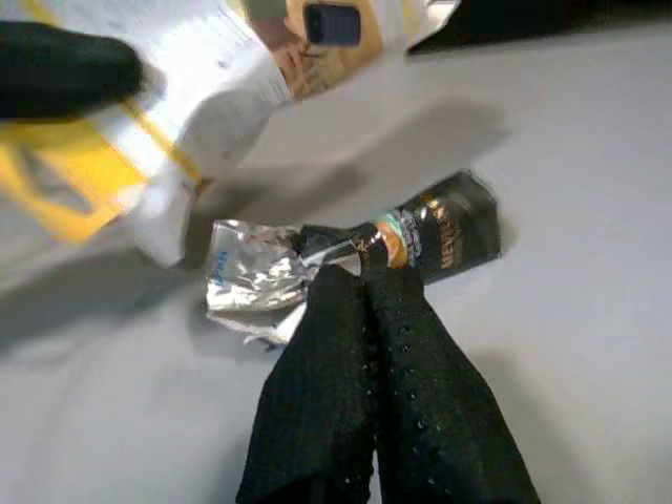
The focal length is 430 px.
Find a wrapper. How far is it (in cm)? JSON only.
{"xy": [442, 233], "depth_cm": 17.6}
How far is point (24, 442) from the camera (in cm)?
16.3
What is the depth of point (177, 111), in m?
0.17
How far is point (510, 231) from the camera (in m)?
0.21
